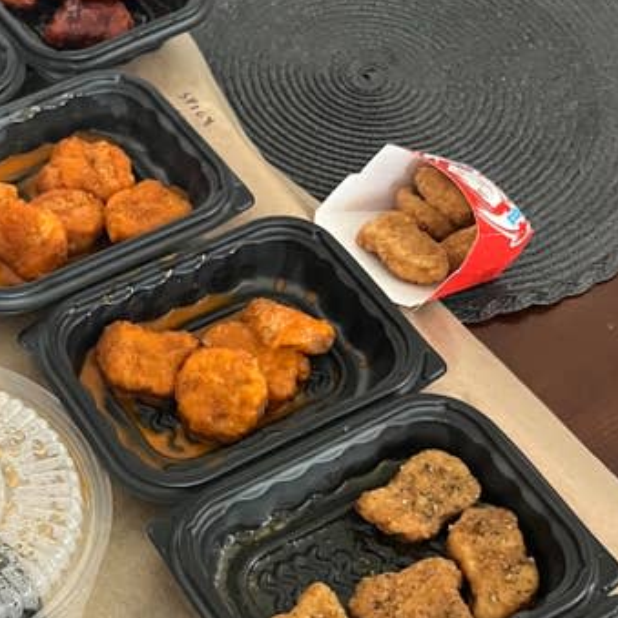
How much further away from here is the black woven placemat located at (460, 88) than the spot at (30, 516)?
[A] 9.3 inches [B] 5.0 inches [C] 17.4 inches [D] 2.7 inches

A

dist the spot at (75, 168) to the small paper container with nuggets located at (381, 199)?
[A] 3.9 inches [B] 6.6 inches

B

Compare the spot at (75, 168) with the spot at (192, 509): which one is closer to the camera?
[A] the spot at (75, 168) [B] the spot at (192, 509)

B

